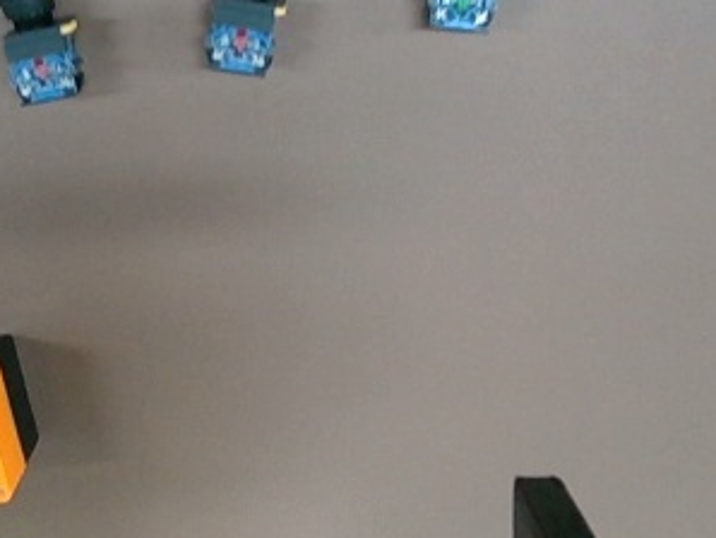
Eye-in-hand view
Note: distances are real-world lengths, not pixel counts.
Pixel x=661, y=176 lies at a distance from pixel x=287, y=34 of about 0.236 meters.
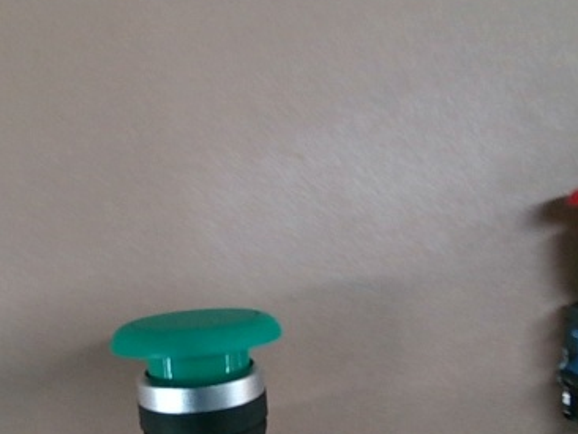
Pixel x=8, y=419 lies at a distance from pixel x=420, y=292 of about 0.145 meters.
